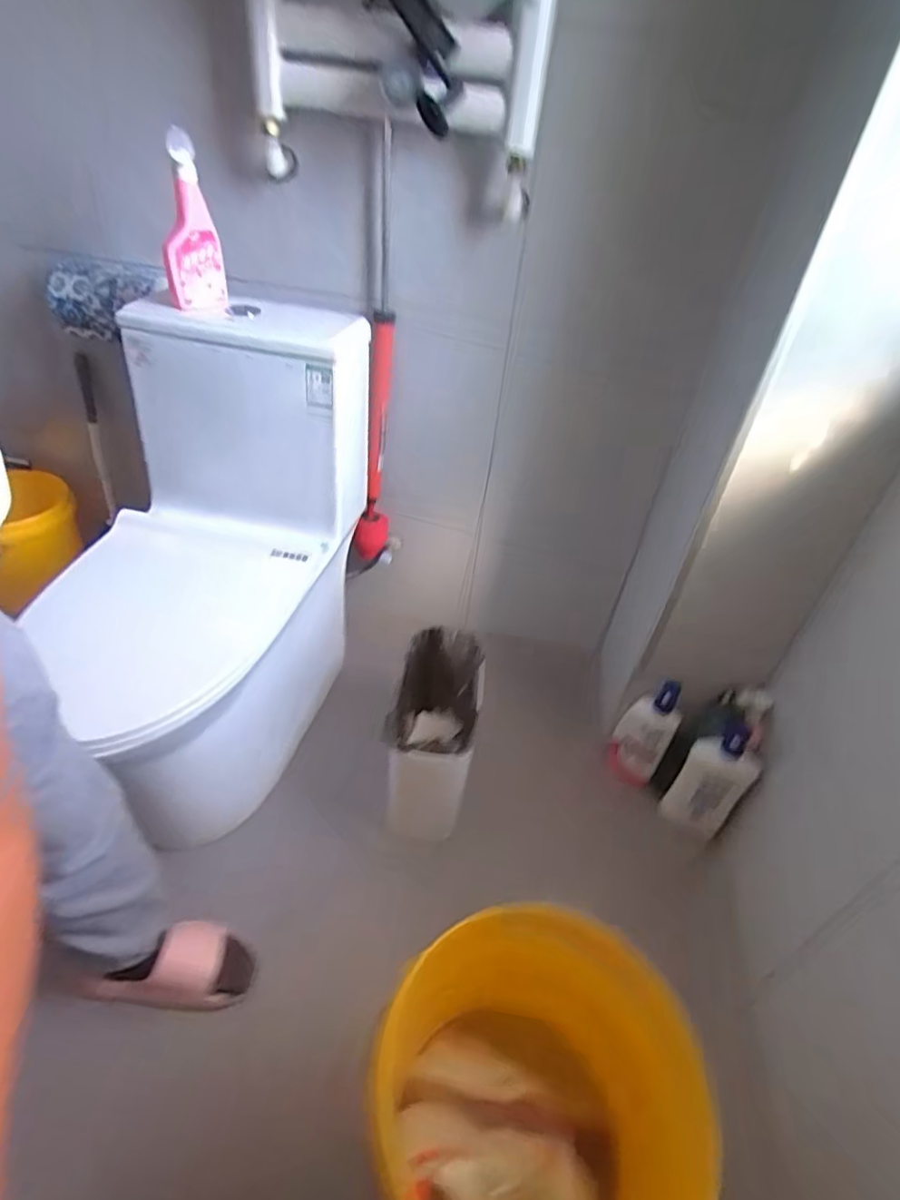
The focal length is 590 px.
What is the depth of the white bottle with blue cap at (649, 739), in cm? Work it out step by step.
Opposite edges: (674, 680), (621, 775)
Real size ≈ 21.5 cm
Size in pixels = sqrt((674 - 621)^2 + (775 - 680)^2) = 109 px
Distance from the camera = focal length * real size / size in pixels = 590 * 21.5 / 109 = 116.4 cm
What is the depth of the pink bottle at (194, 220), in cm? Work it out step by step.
Opposite edges: (174, 125), (201, 313)
Real size ≈ 29.9 cm
Size in pixels = sqrt((201 - 174)^2 + (313 - 125)^2) = 190 px
Distance from the camera = focal length * real size / size in pixels = 590 * 29.9 / 190 = 92.8 cm
